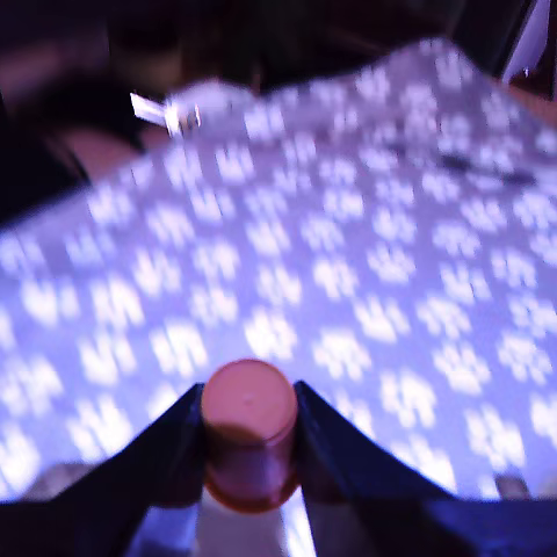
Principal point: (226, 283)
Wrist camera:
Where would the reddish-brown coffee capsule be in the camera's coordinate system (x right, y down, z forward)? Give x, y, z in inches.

0.2, 1.0, 4.2

